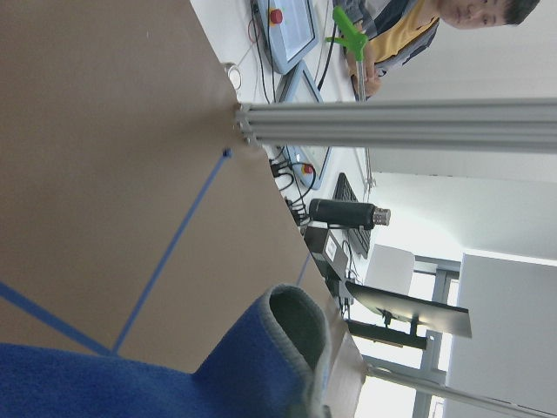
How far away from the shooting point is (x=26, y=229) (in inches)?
14.99

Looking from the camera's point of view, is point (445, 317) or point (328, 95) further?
point (328, 95)

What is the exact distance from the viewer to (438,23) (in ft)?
4.820

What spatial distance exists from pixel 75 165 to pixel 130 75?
0.412ft

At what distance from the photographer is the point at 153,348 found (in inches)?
21.35

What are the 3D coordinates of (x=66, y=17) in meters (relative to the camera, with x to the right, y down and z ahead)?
(-0.207, -0.189, 0.393)

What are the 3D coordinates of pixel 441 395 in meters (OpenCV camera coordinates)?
(0.558, 0.633, 1.386)

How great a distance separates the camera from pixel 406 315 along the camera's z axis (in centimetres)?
123.3

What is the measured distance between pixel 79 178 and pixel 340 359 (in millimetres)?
1037

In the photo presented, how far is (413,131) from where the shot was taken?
53.1cm

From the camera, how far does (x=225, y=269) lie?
2.201ft

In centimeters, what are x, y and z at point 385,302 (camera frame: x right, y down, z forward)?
(30.7, 26.2, 116.2)

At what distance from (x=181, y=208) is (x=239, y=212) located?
5.67 inches

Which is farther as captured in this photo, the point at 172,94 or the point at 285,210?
the point at 285,210

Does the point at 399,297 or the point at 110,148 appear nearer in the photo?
the point at 110,148

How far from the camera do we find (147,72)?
48.7 cm

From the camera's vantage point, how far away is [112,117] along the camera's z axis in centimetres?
45.1

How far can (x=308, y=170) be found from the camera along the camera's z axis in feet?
3.450

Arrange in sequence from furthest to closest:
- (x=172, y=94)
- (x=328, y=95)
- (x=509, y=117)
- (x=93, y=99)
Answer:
(x=328, y=95), (x=172, y=94), (x=509, y=117), (x=93, y=99)

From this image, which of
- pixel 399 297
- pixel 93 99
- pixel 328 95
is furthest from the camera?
pixel 328 95

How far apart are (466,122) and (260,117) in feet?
0.941

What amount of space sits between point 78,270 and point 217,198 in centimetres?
24.6
